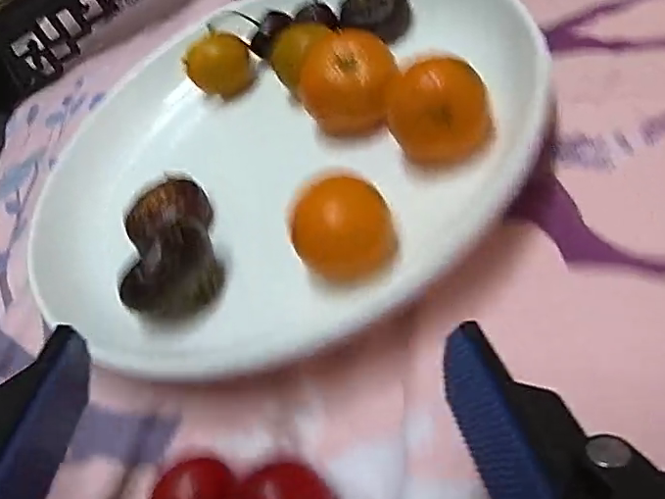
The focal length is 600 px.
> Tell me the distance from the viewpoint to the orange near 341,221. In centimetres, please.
19.8 centimetres.
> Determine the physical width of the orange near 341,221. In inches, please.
1.4 inches.
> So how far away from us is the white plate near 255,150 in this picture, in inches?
11.8 inches.
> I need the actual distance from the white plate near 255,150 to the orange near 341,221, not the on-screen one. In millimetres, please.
110 millimetres.
